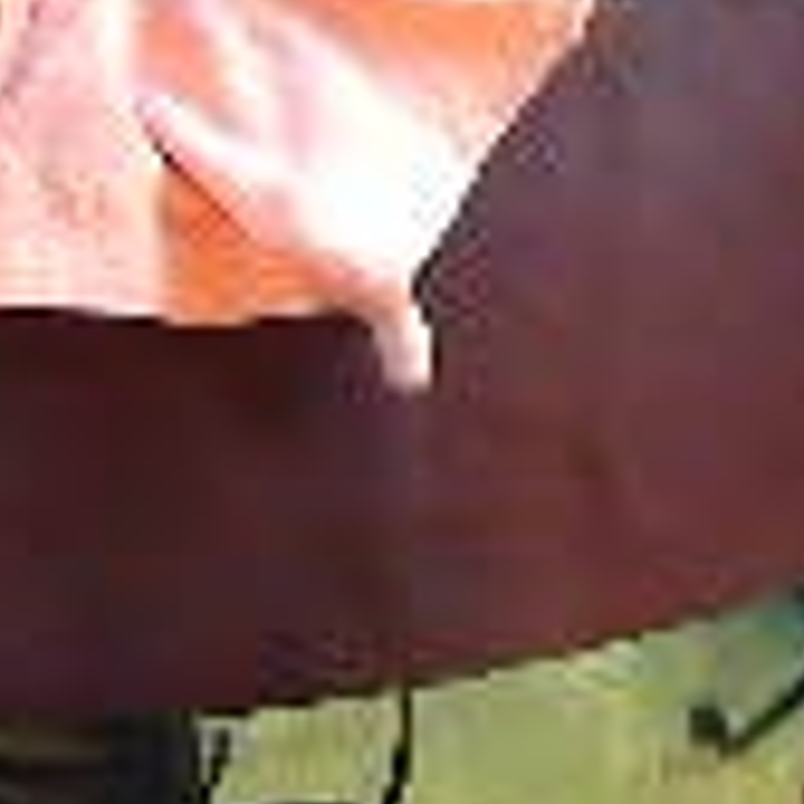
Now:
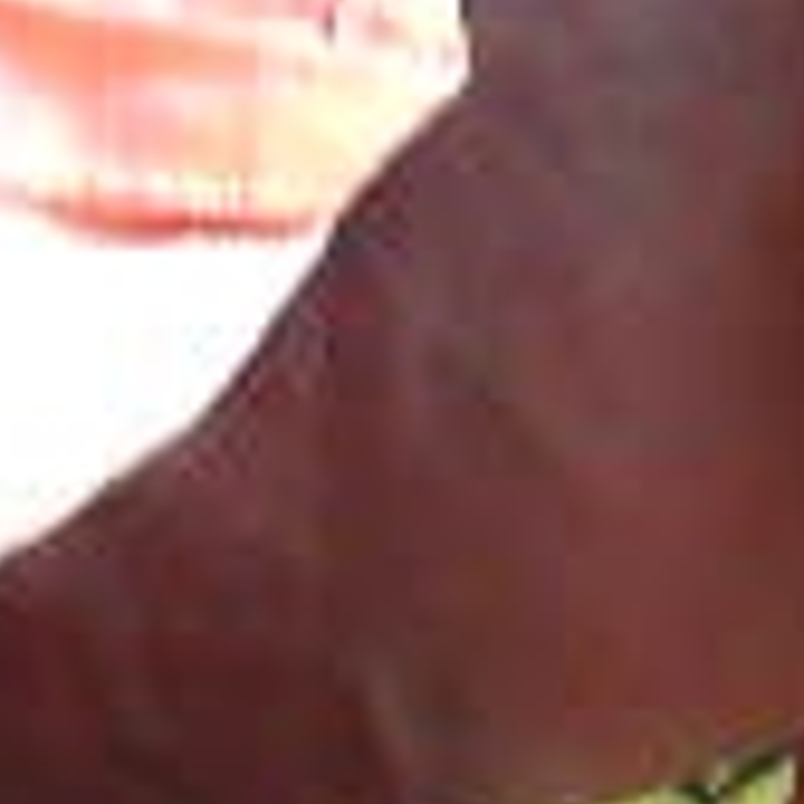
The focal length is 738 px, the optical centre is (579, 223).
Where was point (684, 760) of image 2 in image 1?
out of view
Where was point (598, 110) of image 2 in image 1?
out of view
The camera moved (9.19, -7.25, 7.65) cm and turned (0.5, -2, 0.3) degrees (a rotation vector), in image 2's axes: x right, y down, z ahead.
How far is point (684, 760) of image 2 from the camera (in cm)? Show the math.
Same point in image 1: out of view, so can't triangulate
Estimated depth ≈ 24.0 cm
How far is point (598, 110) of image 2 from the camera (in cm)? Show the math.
Same point in image 1: out of view, so can't triangulate
Estimated depth ≈ 24.5 cm
